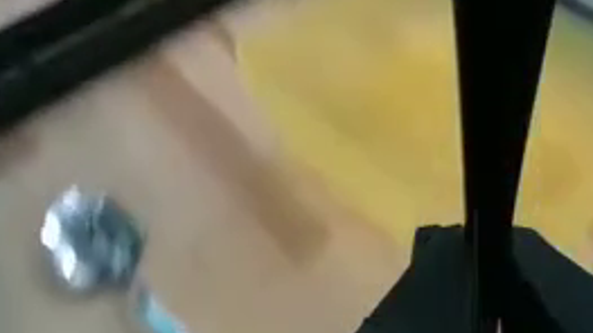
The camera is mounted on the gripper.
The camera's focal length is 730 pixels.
For my depth test, please say which of pixel (10, 136) and pixel (282, 28) is the farther object.
=> pixel (10, 136)
How far away from the viewer does the yellow bin @ (434, 124) sit? (Unit: meters) Number only.
=> 0.40
I want to know how far pixel (165, 120) is from the camera. (Unit: meters) Number only.
=> 0.45
Depth estimate for pixel (41, 230), please. (Unit: meters) Number only.
=> 0.41
How far away from the viewer does pixel (434, 127) sit? (Unit: meters) Number only.
=> 0.40
distance from camera to pixel (298, 93)? (Unit: meters) Number only.
=> 0.41
What's the 3D distance pixel (282, 28) to the yellow bin @ (434, 124)? (Unit: meters) Number only.
=> 0.10
Can you tell if pixel (273, 93) is more than 0.2 m away from the camera?
=> Yes.
